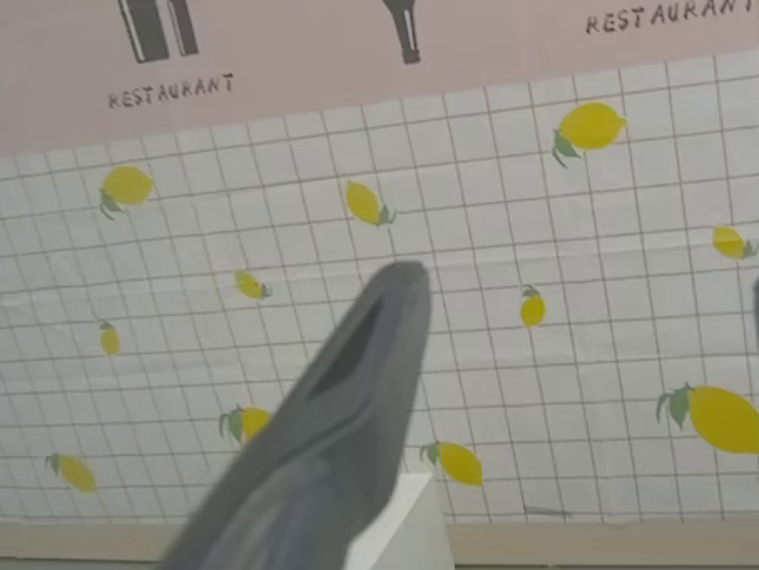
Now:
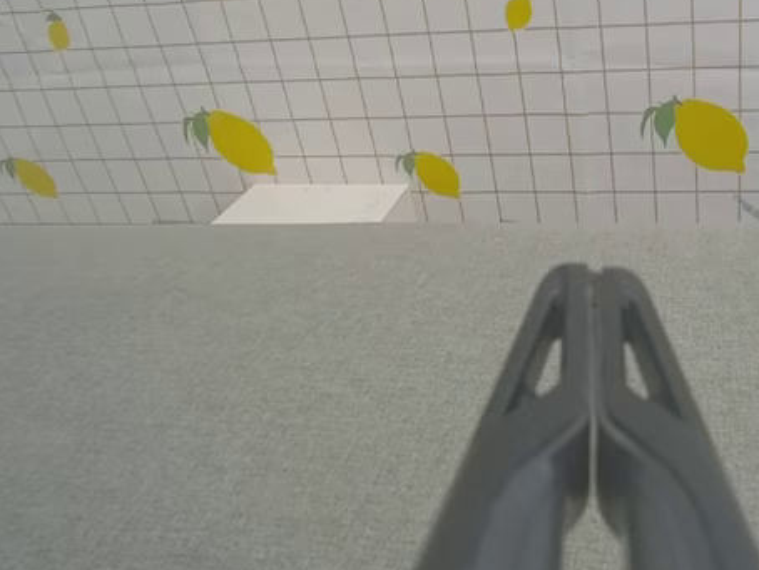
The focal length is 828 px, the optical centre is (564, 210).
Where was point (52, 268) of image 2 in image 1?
out of view
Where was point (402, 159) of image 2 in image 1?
[426, 449]
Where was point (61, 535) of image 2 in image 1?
out of view
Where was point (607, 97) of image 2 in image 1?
[622, 386]
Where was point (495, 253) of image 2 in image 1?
out of view
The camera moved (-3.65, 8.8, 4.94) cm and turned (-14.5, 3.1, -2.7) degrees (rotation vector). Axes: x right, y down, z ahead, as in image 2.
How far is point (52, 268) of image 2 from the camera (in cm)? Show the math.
In image 1: out of view, so can't triangulate
Estimated depth ≈ 46.9 cm
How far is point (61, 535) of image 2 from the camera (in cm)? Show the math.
In image 1: out of view, so can't triangulate
Estimated depth ≈ 28.0 cm
